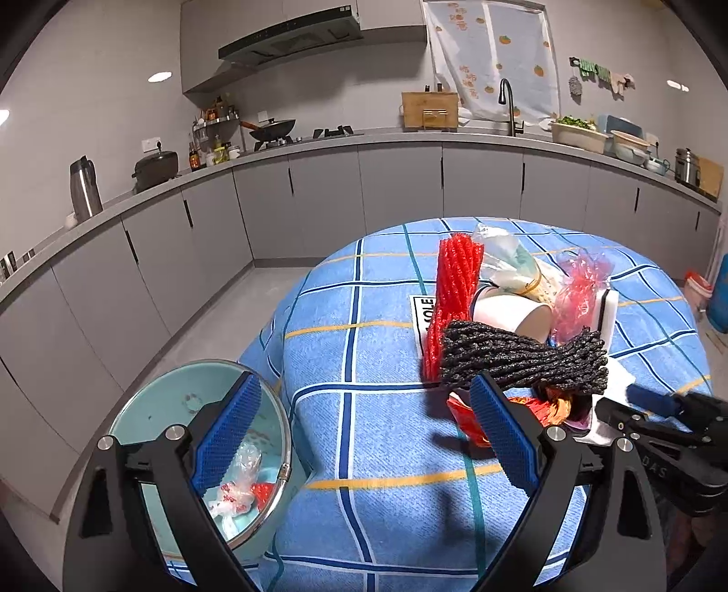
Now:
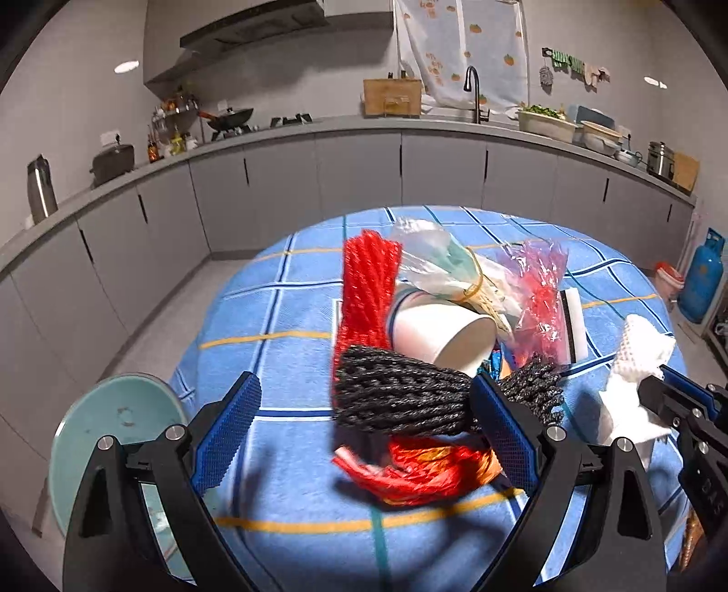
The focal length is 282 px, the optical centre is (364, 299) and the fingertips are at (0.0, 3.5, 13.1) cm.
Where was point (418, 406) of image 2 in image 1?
[508, 361]
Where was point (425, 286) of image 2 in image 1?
[498, 280]
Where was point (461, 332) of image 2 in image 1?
[527, 315]
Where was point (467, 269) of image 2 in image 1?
[529, 268]
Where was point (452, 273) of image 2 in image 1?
[519, 270]
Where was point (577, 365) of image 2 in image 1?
[613, 353]
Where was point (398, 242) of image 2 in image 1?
[480, 243]
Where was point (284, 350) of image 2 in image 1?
[373, 336]
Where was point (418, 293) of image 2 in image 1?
[490, 287]
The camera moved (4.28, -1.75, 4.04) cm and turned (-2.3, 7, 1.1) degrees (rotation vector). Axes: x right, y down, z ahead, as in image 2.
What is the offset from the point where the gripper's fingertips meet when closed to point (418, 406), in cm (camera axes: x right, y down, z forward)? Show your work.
In image 1: (508, 361)
Lens distortion: noticeable, but triangulation still works here
Corrected for the turn = (508, 361) rotated by (2.3, -7, -1.1) degrees = (467, 344)
Disparity in y = 344 - 406 = -62 px
Pixels from centre = 344 - 299 = 45 px
Depth = (focal length * move down - pixels from centre * move ahead) / disparity = (282 * (-1.75) - 45 * 4.04) / (-62) = (-493.5 - 181.8) / (-62) = -675.3 / (-62) = 10.9 cm
Right of the camera ~ 2.3 cm
Down from the camera ~ 4.4 cm
Offset = (right, down, depth) - fingertips = (2.3, 4.4, 10.9) - (0.0, 3.5, 13.1) = (2.3, 0.9, -2.2) cm
Between the fingers? maybe
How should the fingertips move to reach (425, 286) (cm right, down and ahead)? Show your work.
In image 1: (498, 280)
Lens distortion: too large to triangulate
Estimated depth ~ 18.4 cm
Right of the camera = (x - centre x) * depth / focal length = (425 - 364) * 18.4 / 282 = 4.0 cm
Down from the camera = (y - centre y) * depth / focal length = (286 - 299) * 18.4 / 282 = -0.8 cm
Offset = (right, down, depth) - fingertips = (4.0, -0.8, 18.4) - (0.0, 3.5, 13.1) = (4.0, -4.3, 5.3) cm
Between the fingers? no
